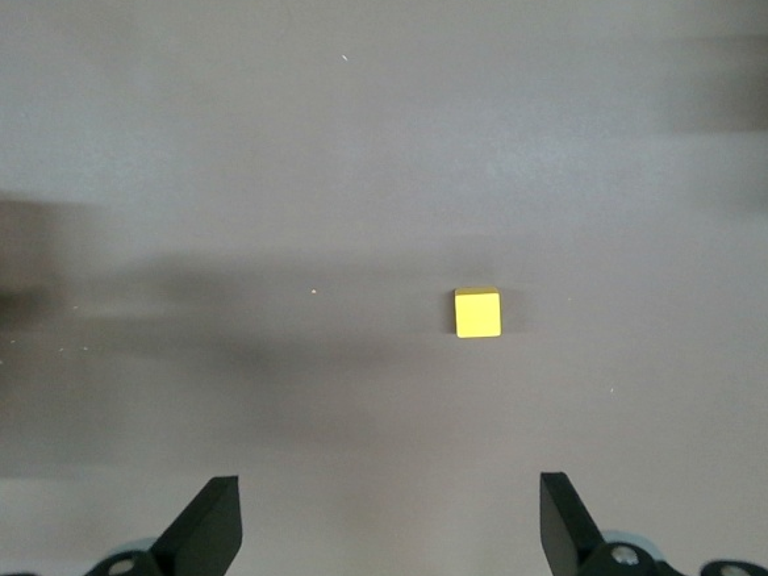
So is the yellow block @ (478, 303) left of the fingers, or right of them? Right
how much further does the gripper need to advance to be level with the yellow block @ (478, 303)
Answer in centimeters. 41 cm
